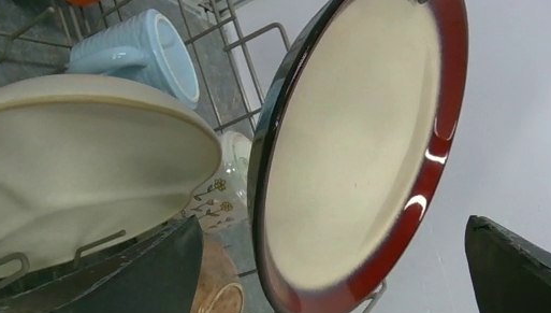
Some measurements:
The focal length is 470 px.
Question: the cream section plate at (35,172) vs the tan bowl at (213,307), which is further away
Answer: The tan bowl.

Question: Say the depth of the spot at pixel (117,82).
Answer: Around 9.3 in.

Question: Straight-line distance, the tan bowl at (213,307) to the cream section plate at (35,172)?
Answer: Around 7.0 in.

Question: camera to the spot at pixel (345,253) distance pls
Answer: Around 10.6 in.

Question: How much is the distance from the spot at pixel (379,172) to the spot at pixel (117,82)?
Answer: Around 5.8 in.

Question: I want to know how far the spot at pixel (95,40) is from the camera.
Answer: Around 17.9 in.

